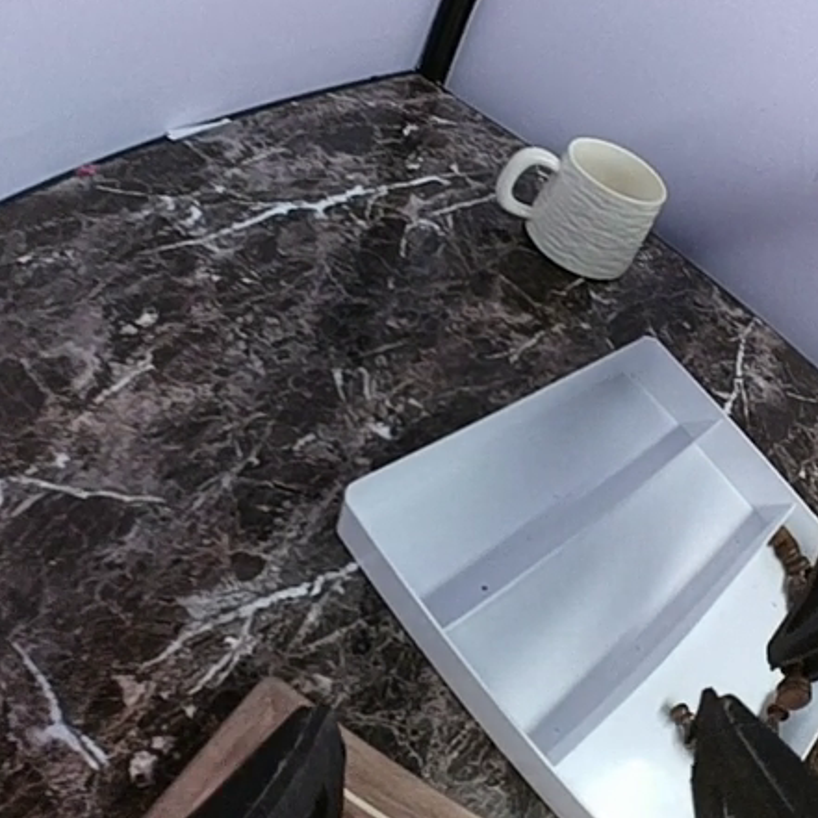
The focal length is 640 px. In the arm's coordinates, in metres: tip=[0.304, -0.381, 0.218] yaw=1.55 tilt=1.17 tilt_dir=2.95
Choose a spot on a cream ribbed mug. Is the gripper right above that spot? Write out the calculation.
Cream ribbed mug: at (594, 206)
Going straight down, the gripper lands at: (351, 806)
Offset right in the picture ≈ 0.120 m
Offset up in the picture ≈ 0.407 m
Picture right, in the arm's axes = (cos(yaw), sin(yaw)) = (cos(1.55), sin(1.55)) = (0.021, 1.000)
Picture up, in the arm's axes = (-sin(yaw), cos(yaw)) = (-1.000, 0.021)
Move = offset right × picture right + offset up × picture up = 0.120 × (0.021, 1.000) + 0.407 × (-1.000, 0.021) = (-0.404, 0.129) m
Goal = tip + move = (0.304, -0.381) + (-0.404, 0.129) = (-0.100, -0.252) m
Length of the move = √((-0.404)² + 0.129²) = 0.424 m
Lined up (within 0.02 m)? 0.424 ≥ 0.02, so no
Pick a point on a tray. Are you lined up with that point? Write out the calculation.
Tray: at (557, 524)
Going straight down, the gripper lands at: (351, 806)
Offset right in the picture ≈ 0.103 m
Offset up in the picture ≈ 0.165 m
Picture right, in the arm's axes = (cos(yaw), sin(yaw)) = (cos(1.55), sin(1.55)) = (0.021, 1.000)
Picture up, in the arm's axes = (-sin(yaw), cos(yaw)) = (-1.000, 0.021)
Move = offset right × picture right + offset up × picture up = 0.103 × (0.021, 1.000) + 0.165 × (-1.000, 0.021) = (-0.163, 0.106) m
Goal = tip + move = (0.304, -0.381) + (-0.163, 0.106) = (0.141, -0.275) m
Length of the move = √((-0.163)² + 0.106²) = 0.194 m
Lined up (within 0.02 m)? 0.194 ≥ 0.02, so no
